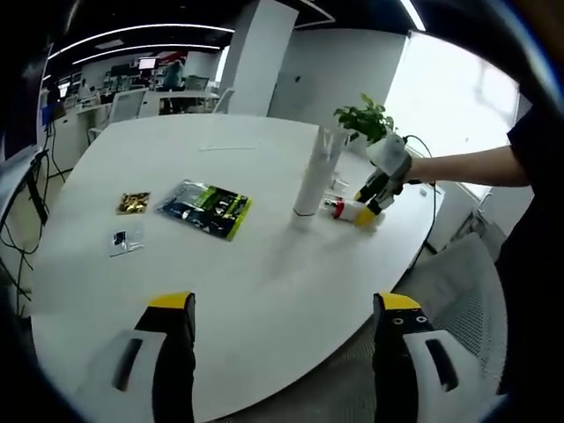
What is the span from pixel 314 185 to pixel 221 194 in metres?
0.183

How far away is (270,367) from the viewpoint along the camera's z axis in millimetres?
147

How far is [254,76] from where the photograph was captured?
92.27 inches

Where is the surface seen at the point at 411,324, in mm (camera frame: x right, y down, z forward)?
(62, 55, 63)

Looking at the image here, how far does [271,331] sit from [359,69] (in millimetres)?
3146

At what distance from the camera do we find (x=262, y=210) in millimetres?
355

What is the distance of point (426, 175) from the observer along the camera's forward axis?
0.285m

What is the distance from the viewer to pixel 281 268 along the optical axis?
26.1 centimetres

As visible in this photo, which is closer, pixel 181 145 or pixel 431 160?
pixel 431 160

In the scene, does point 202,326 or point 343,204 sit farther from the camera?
point 343,204

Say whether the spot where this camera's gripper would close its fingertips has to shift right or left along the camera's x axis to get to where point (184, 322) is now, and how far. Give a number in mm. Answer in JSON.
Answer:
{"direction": "left", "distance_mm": 47}

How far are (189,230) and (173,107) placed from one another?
3.830 meters

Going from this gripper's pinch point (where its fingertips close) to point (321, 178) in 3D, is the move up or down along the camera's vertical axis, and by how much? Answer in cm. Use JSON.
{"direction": "up", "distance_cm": 10.1}

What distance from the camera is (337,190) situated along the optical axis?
51.0 centimetres

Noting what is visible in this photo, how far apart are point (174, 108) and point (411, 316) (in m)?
4.063

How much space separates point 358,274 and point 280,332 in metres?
0.168

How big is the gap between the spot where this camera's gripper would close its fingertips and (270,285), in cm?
12.0

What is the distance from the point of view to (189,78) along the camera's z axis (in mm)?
2503

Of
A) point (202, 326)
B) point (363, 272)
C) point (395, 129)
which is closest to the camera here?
point (202, 326)

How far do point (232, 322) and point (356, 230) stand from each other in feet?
1.018

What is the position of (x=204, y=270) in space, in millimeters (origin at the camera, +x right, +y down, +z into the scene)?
(-107, 78, 221)

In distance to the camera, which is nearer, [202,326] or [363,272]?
[202,326]

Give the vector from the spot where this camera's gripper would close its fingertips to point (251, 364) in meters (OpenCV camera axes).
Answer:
(-0.033, 0.109, 0.020)

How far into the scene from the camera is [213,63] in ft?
13.206

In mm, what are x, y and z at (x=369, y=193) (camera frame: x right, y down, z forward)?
(192, -42, 397)

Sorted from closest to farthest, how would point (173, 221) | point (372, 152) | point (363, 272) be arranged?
point (173, 221), point (363, 272), point (372, 152)

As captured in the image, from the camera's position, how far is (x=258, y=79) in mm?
2422
